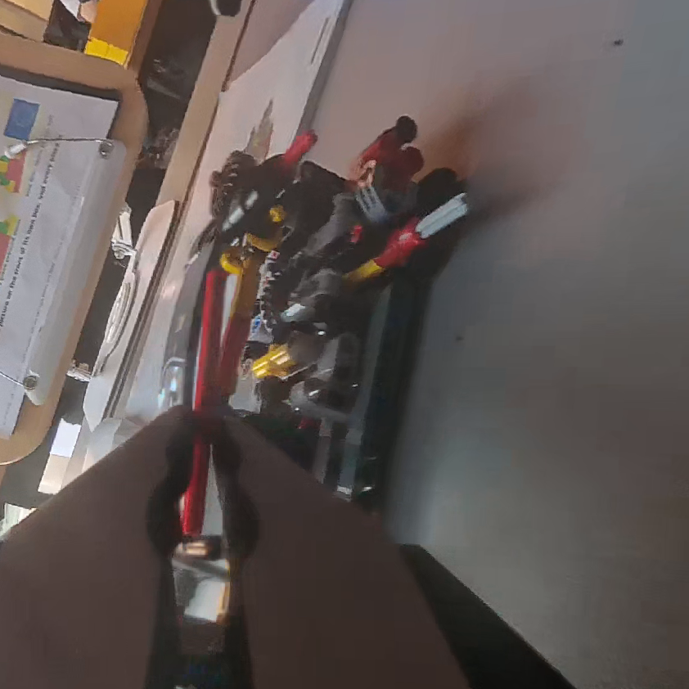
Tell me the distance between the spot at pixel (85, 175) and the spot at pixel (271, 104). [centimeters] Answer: About 20 cm apart.
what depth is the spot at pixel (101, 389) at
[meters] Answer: The depth is 0.62 m.
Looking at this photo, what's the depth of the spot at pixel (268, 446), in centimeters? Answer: It's about 12 cm away.
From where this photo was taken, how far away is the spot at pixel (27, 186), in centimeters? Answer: Estimated at 53 cm.
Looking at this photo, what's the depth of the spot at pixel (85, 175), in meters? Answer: The depth is 0.53 m.
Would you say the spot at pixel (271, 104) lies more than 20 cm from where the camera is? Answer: Yes
